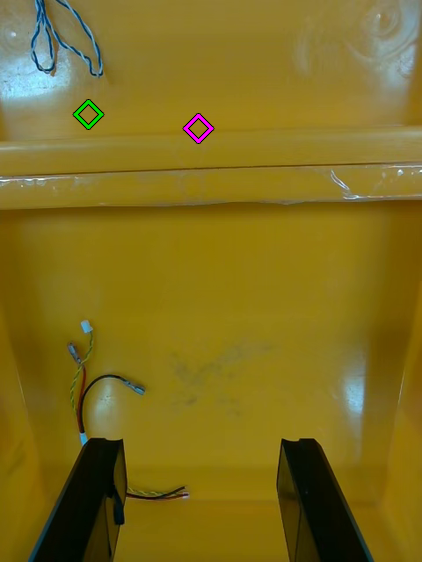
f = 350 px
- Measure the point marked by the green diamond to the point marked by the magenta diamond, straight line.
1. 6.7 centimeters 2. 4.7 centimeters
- 1
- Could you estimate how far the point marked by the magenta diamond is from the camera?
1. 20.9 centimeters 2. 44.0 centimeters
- 1
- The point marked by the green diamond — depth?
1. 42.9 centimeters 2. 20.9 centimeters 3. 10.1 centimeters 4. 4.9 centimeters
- 2
